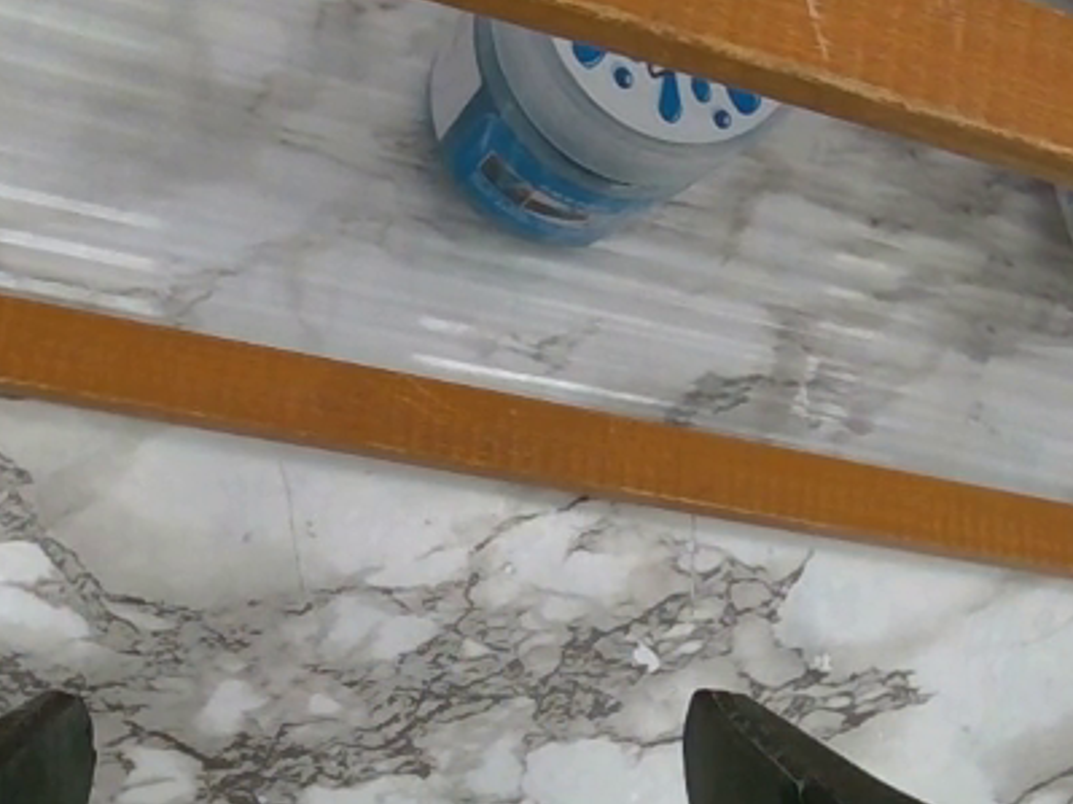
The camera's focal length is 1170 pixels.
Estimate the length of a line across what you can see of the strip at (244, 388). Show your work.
Physical size ≈ 2.0 cm
Endpoints: (237, 431), (253, 344)
Size in the image = √((253 − 237)² + (431 − 344)²) = 88 px
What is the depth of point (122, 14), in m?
0.28
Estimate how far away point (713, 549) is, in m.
0.32
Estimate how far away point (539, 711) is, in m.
0.31
